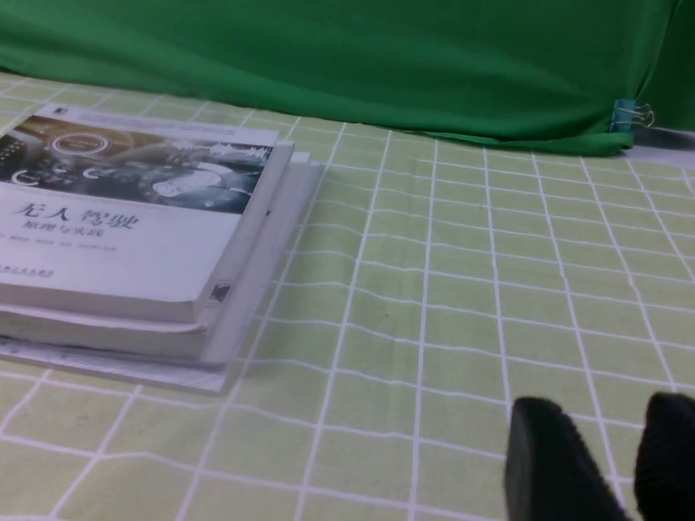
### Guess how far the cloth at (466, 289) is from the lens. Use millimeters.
423 mm

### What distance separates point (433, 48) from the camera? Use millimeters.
640 mm

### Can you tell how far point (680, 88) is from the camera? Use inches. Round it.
25 in

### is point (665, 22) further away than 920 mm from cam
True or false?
false

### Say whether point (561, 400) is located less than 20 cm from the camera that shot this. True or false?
false

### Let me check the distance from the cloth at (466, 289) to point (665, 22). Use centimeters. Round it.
35 cm

